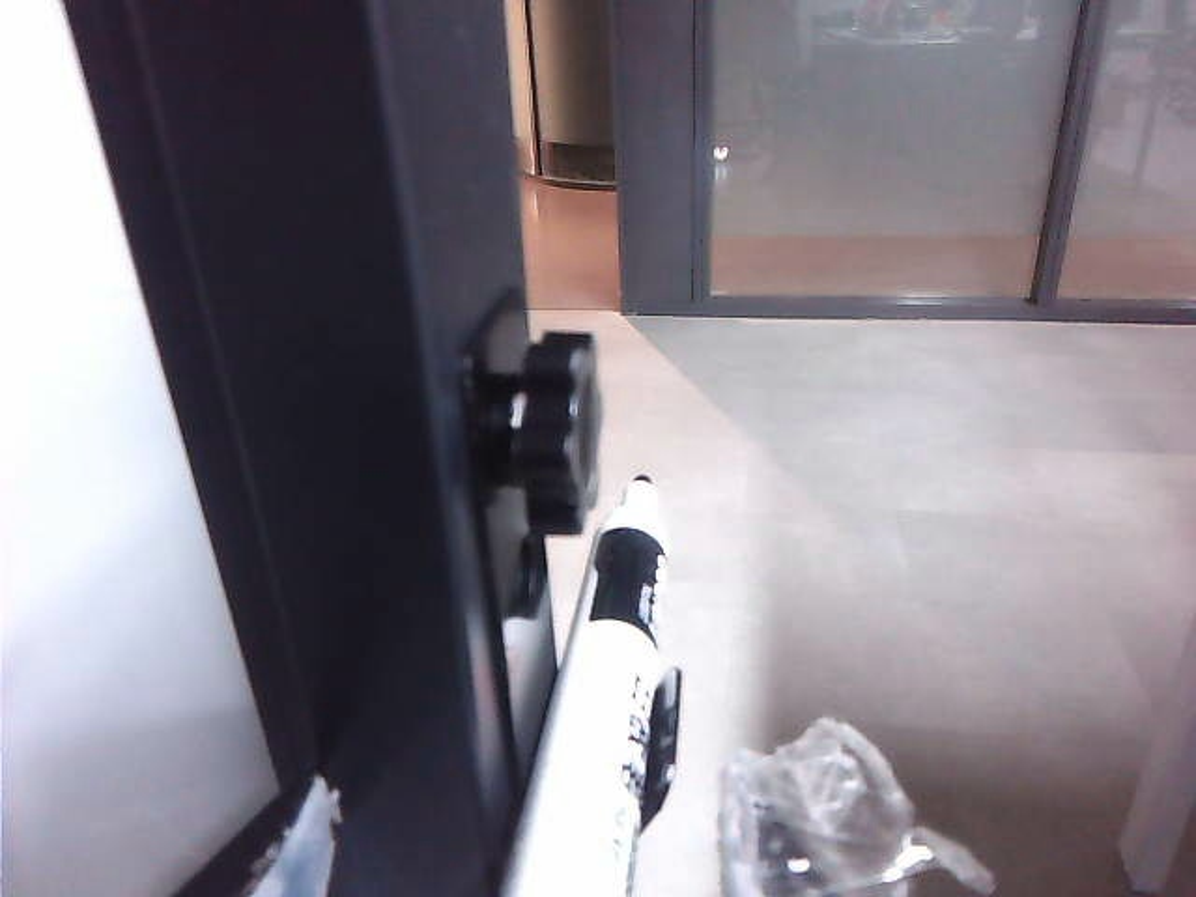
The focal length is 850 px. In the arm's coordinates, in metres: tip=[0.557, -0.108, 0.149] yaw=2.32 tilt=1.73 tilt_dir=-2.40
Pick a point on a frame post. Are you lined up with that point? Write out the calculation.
Frame post: pixel (337, 376)
Where the gripper would land if lowered straight down: (529, 776)
Error right in the image ≈ -0.014 m
Error up in the image ≈ -0.001 m
Image right, in the arm's axes = (cos(yaw), sin(yaw)) = (cos(2.32), sin(2.32)) = (-0.681, 0.732)
Image up, in the arm's axes = (-sin(yaw), cos(yaw)) = (-0.732, -0.681)
Move = error right · image right + error up · image up = -0.014 · (-0.681, 0.732) + (-0.001) · (-0.732, -0.681) = (0.010, -0.010) m
New position = tip + move = (0.557, -0.108) + (0.010, -0.010) = (0.567, -0.118) m
Distance to move = √(0.010² + (-0.010)²) = 0.014 m
Lined up (within 0.02 m)? 0.014 < 0.02, so yes
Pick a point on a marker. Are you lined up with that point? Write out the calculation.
Marker: pixel (610, 711)
Where the gripper would land if lowered straight down: (529, 776)
Error right in the image ≈ 0.009 m
Error up in the image ≈ 0.017 m
Image right, in the arm's axes = (cos(yaw), sin(yaw)) = (cos(2.32), sin(2.32)) = (-0.681, 0.732)
Image up, in the arm's axes = (-sin(yaw), cos(yaw)) = (-0.732, -0.681)
Move = error right · image right + error up · image up = 0.009 · (-0.681, 0.732) + 0.017 · (-0.732, -0.681) = (-0.019, -0.005) m
New position = tip + move = (0.557, -0.108) + (-0.019, -0.005) = (0.538, -0.113) m
Distance to move = √((-0.019)² + (-0.005)²) = 0.01965 m
Lined up (within 0.02 m)? 0.01965 < 0.02, so yes
